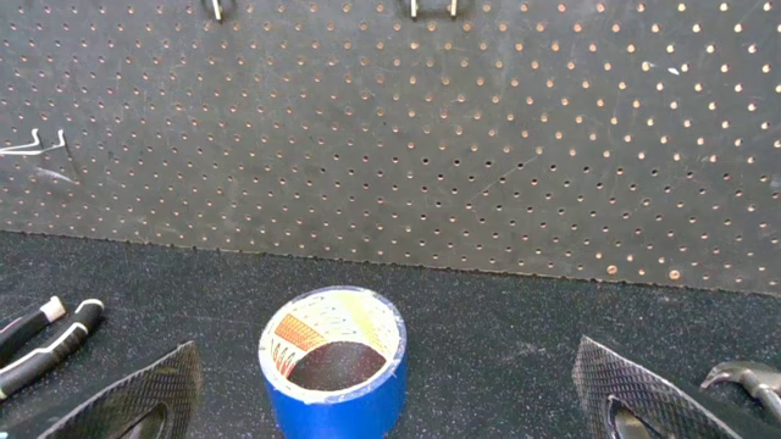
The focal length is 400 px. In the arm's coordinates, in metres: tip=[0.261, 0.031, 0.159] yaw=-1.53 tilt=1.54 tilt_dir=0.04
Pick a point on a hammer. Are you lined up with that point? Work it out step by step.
Hammer: at (758, 377)
Where the gripper would land if lowered vertically: below the image
Offset right in the image ≈ 0.238 m
Offset up in the image ≈ 0.107 m
Image right, in the arm's axes = (cos(yaw), sin(yaw)) = (cos(-1.53), sin(-1.53)) = (0.041, -0.999)
Image up, in the arm's axes = (-sin(yaw), cos(yaw)) = (0.999, 0.041)
Move = offset right · image right + offset up · image up = 0.238 · (0.041, -0.999) + 0.107 · (0.999, 0.041) = (0.117, -0.233) m
Goal = tip + move = (0.261, 0.031) + (0.117, -0.233) = (0.378, -0.202) m
Length of the move = √(0.117² + (-0.233)²) = 0.261 m
Lined up (within 0.02 m)? 0.261 ≥ 0.02, so no
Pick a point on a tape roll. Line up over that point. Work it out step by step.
Tape roll: at (332, 349)
Where the gripper would land if lowered vertically: below the image
Offset right in the image ≈ -0.044 m
Offset up in the image ≈ 0.137 m
Image right, in the arm's axes = (cos(yaw), sin(yaw)) = (cos(-1.53), sin(-1.53)) = (0.041, -0.999)
Image up, in the arm's axes = (-sin(yaw), cos(yaw)) = (0.999, 0.041)
Move = offset right · image right + offset up · image up = -0.044 · (0.041, -0.999) + 0.137 · (0.999, 0.041) = (0.135, 0.050) m
Goal = tip + move = (0.261, 0.031) + (0.135, 0.050) = (0.396, 0.081) m
Length of the move = √(0.135² + 0.050²) = 0.144 m
Lined up already (within 0.02 m)? 0.144 ≥ 0.02, so no
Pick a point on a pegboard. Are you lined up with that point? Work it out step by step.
Pegboard: at (538, 135)
Where the gripper would land if lowered vertically: below the image
Offset right in the image ≈ 0.112 m
Offset up in the image ≈ 0.233 m
Image right, in the arm's axes = (cos(yaw), sin(yaw)) = (cos(-1.53), sin(-1.53)) = (0.041, -0.999)
Image up, in the arm's axes = (-sin(yaw), cos(yaw)) = (0.999, 0.041)
Move = offset right · image right + offset up · image up = 0.112 · (0.041, -0.999) + 0.233 · (0.999, 0.041) = (0.237, -0.102) m
Goal = tip + move = (0.261, 0.031) + (0.237, -0.102) = (0.498, -0.071) m
Length of the move = √(0.237² + (-0.102)²) = 0.258 m
Lined up (within 0.02 m)? 0.258 ≥ 0.02, so no
